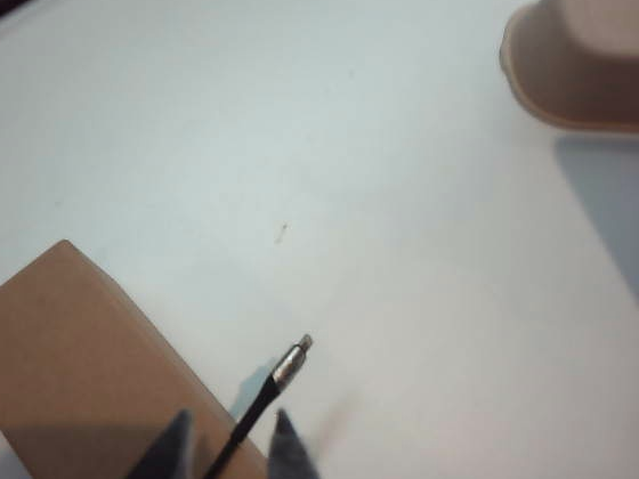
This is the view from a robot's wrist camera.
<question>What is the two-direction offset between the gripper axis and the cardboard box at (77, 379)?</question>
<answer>7.7 centimetres to the left; 8.1 centimetres down.</answer>
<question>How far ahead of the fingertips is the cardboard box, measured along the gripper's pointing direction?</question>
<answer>Approximately 9.0 centimetres.</answer>
